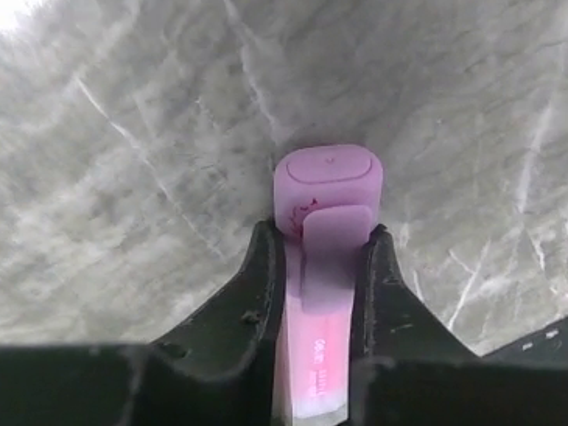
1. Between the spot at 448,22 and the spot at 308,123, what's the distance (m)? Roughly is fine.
0.04 metres
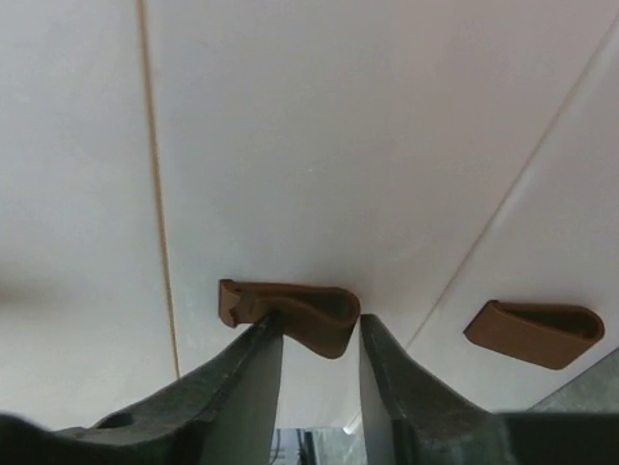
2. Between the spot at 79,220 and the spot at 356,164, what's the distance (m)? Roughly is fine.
0.06 metres
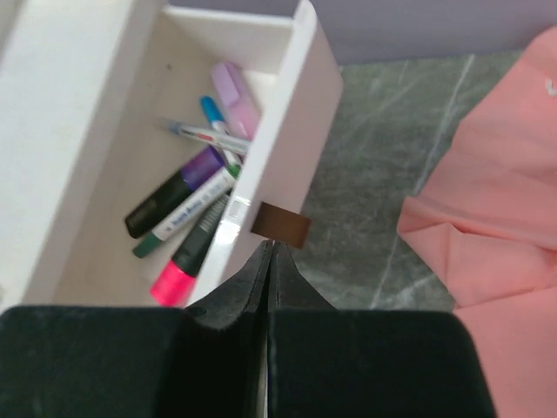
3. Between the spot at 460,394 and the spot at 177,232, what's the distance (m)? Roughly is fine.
0.28 metres
